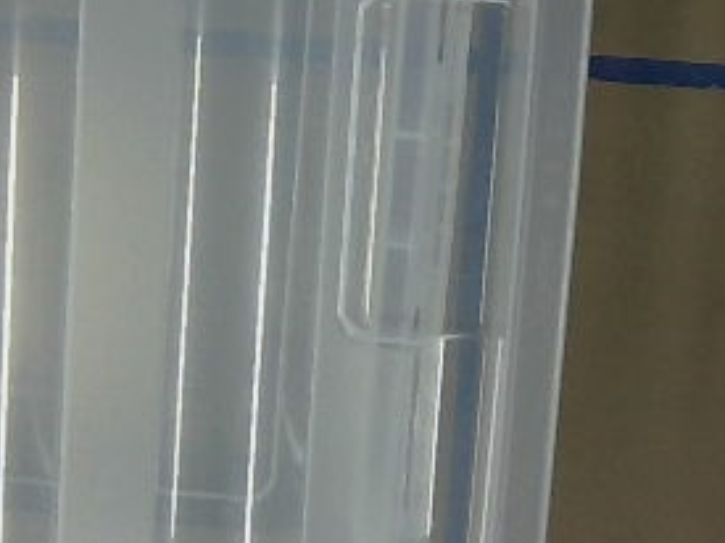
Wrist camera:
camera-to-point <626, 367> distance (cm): 48.6
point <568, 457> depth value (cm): 49.5
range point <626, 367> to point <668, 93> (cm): 10.9
